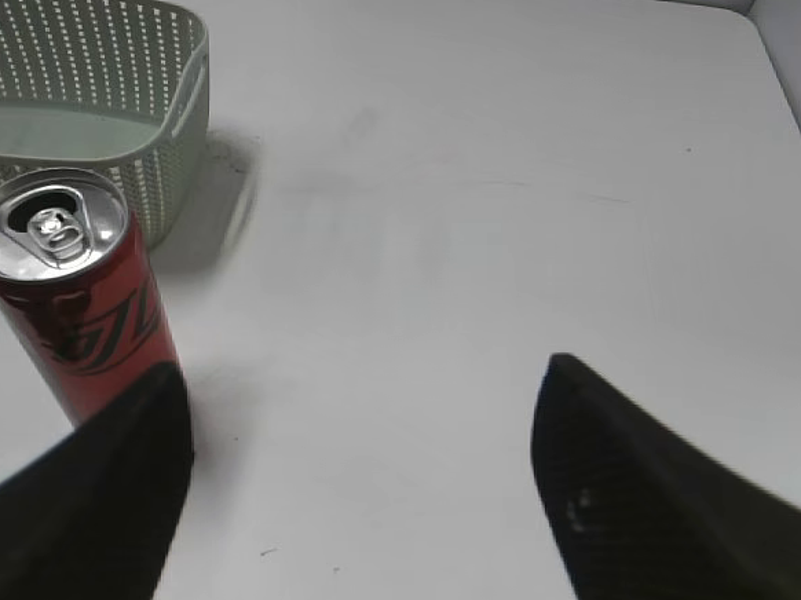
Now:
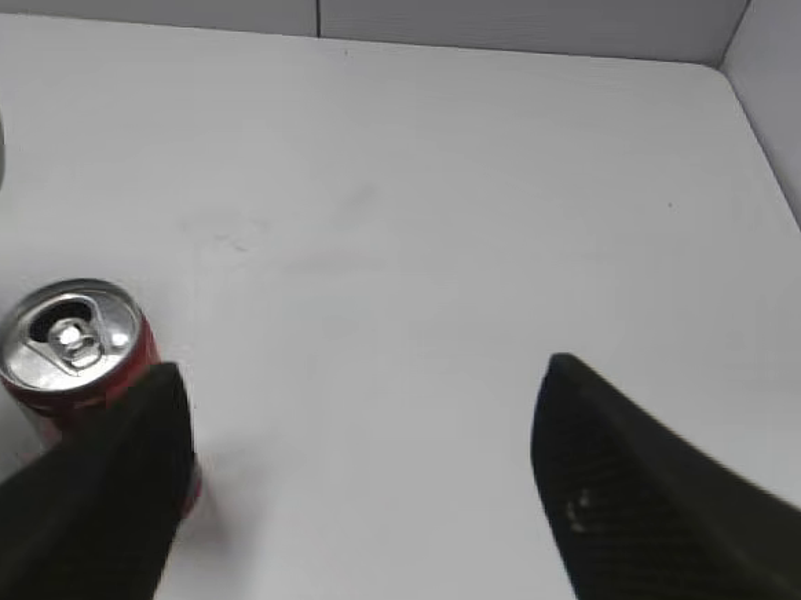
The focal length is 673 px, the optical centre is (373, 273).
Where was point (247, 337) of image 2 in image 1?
[241, 260]
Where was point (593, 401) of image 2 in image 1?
on the gripper
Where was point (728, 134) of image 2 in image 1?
[753, 83]
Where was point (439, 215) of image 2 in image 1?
[448, 148]
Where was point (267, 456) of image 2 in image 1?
[257, 378]
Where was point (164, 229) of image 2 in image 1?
hidden
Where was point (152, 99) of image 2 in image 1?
hidden
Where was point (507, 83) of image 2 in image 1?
[527, 16]
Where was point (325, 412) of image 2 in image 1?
[318, 339]
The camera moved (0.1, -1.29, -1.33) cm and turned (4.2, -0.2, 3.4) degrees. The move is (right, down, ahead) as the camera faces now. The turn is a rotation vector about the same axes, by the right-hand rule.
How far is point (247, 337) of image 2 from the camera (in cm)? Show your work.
Match in image 1: (241, 260)
Lens distortion: small
Without the rotation = (241, 260) rotated by (-4.2, 0.2, -3.4) degrees = (244, 317)
Disparity in y = 317 - 337 = -20 px
Pixels from centre = 317 - 273 = 44 px
Depth = (focal length * move down - pixels from centre * move ahead) / disparity = (673 * (-1.29) - 44 * (-1.33)) / (-20) = (-868.17 - (-58.52)) / (-20) = -809.65 / (-20) = 40.5 cm
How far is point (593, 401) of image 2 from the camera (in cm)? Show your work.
Match in image 1: it moves with the camera, so can't triangulate
Depth by eye ~ 10.1 cm
